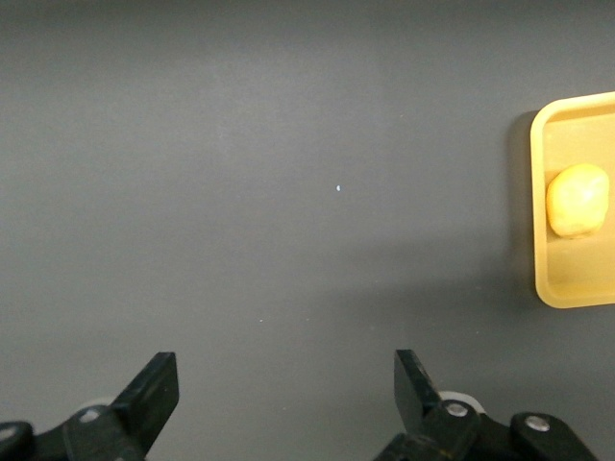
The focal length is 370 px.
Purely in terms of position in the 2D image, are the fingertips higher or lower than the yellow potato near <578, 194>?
lower
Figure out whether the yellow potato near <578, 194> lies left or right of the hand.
right
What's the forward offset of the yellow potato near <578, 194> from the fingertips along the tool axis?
0.279 m
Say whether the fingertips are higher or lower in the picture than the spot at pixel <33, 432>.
higher
